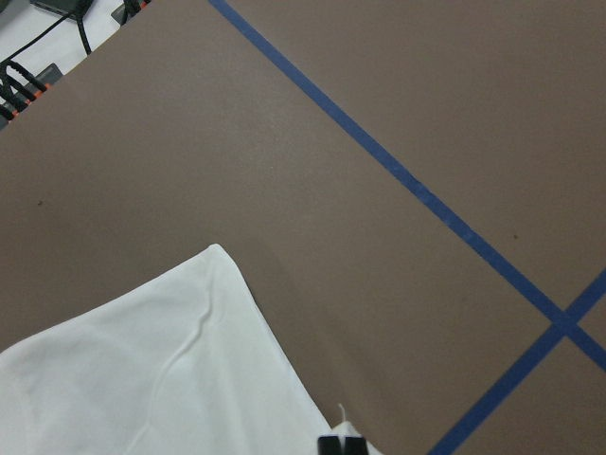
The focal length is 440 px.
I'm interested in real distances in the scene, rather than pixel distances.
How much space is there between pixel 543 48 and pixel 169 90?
290mm

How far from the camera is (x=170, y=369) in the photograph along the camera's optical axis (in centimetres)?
29.7

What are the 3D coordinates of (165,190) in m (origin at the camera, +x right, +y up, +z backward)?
(-0.106, 0.028, -0.334)

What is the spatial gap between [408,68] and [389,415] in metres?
0.247

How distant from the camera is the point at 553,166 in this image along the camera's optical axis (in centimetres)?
30.2

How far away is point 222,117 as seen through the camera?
344 millimetres

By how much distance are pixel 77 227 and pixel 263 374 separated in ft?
0.602

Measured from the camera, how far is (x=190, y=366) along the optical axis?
0.969ft

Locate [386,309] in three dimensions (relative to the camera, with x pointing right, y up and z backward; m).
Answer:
(0.055, -0.056, -0.292)

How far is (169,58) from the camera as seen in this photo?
36.4 cm

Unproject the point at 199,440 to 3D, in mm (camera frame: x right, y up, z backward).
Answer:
(-68, -139, -283)

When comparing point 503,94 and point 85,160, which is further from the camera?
point 85,160

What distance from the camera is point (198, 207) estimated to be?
12.89 inches

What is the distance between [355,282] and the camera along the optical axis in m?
0.299

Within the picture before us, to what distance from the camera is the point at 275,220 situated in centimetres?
31.7

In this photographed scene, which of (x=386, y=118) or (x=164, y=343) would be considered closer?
(x=164, y=343)

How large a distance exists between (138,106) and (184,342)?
0.193m

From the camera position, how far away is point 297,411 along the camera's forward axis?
276 mm

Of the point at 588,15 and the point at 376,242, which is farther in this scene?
the point at 588,15

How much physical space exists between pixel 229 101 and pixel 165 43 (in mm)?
83

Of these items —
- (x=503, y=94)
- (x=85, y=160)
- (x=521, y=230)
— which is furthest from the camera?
(x=85, y=160)

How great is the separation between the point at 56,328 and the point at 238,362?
0.455ft

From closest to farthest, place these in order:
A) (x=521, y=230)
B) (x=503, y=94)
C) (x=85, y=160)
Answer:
(x=521, y=230) < (x=503, y=94) < (x=85, y=160)
